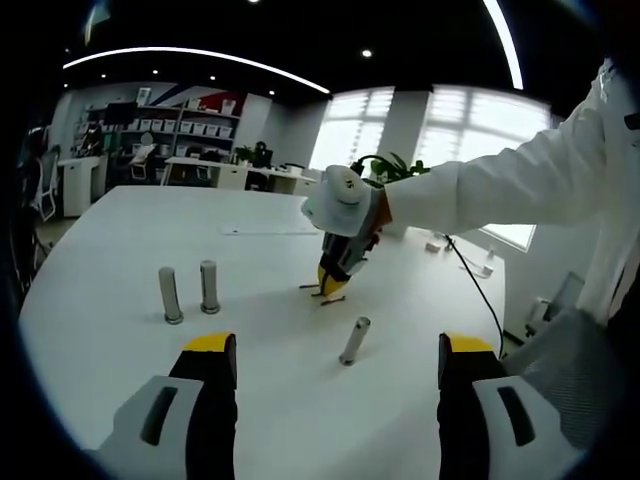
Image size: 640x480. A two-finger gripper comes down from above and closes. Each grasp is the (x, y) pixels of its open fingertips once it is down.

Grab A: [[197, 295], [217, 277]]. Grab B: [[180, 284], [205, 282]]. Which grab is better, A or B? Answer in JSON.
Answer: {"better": "A", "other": "finger_hits_object"}

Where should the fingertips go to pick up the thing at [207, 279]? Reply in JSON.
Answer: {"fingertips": [[195, 287], [221, 284]]}

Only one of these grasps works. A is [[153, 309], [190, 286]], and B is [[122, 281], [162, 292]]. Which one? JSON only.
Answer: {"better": "A", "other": "finger_hits_object"}

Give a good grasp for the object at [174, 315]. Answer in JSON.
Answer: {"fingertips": [[153, 297], [186, 293]]}

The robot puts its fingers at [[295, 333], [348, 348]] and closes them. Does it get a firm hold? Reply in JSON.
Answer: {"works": false, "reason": "finger_hits_object"}

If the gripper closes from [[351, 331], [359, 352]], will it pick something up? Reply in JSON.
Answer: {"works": true}

